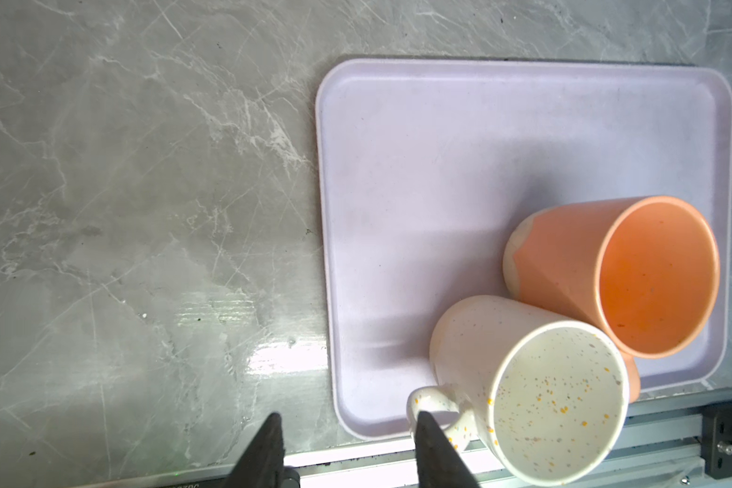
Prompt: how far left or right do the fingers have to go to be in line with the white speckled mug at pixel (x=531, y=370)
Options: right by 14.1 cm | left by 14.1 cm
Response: right by 14.1 cm

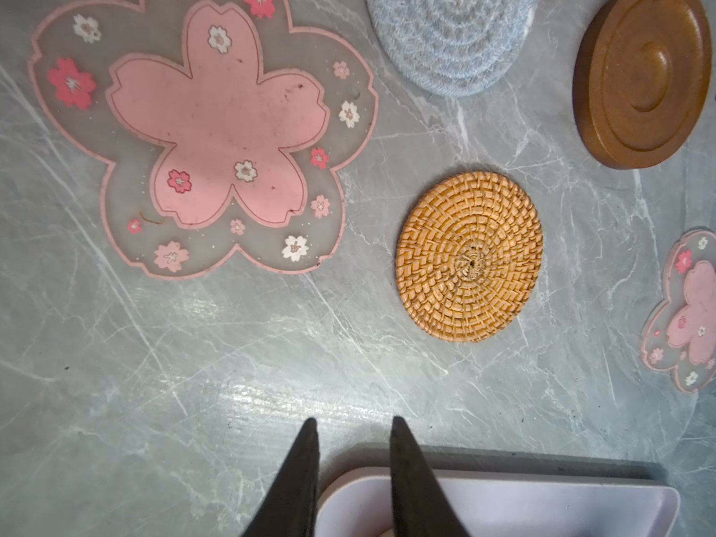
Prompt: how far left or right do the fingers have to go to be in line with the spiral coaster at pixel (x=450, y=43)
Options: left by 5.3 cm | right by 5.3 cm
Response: right by 5.3 cm

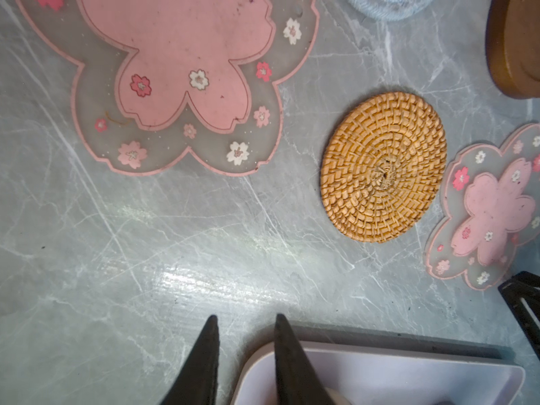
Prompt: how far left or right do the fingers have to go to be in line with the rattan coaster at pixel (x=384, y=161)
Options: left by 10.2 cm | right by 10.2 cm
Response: right by 10.2 cm

